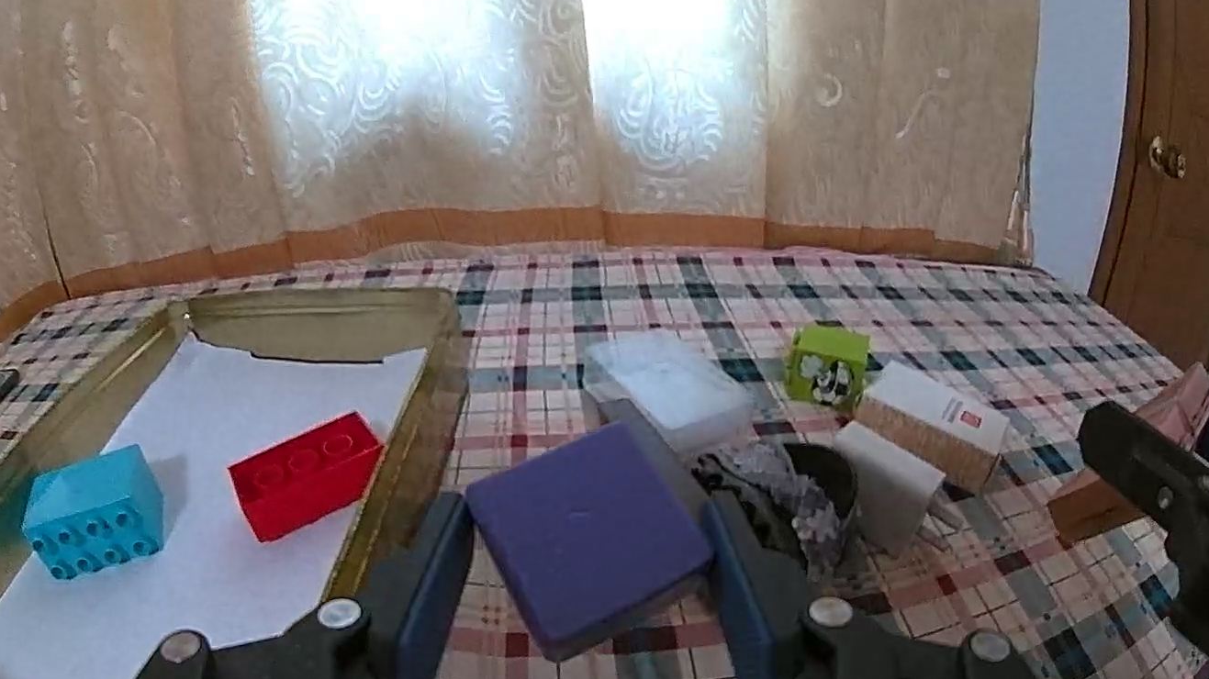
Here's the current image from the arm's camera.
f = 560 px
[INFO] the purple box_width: 38 mm.
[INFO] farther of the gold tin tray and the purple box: The gold tin tray.
